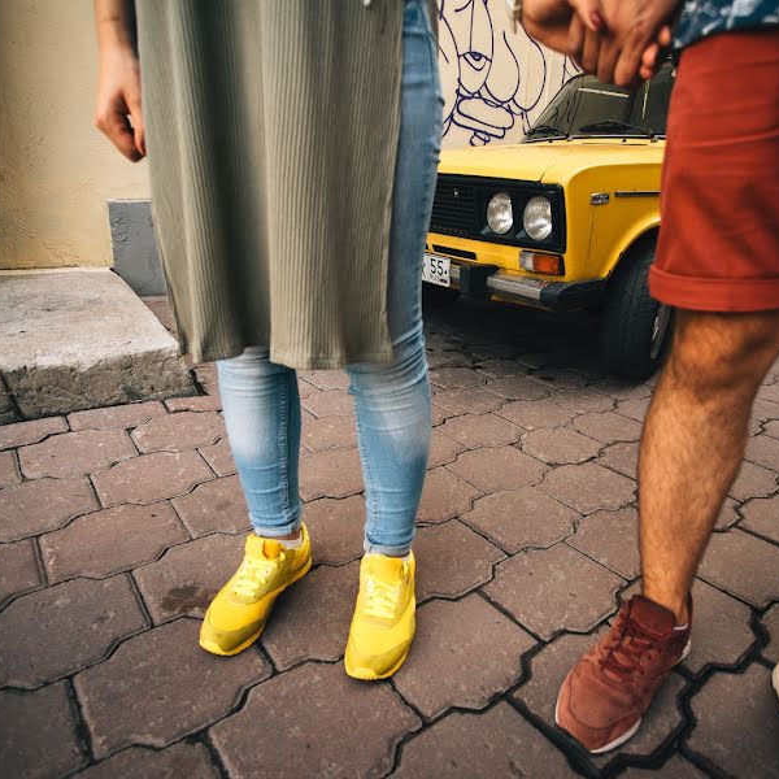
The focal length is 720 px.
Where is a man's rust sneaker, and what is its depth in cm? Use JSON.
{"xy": [621, 675], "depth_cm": 94.4}
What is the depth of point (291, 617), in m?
1.11
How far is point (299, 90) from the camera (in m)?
0.77
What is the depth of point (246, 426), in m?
1.00
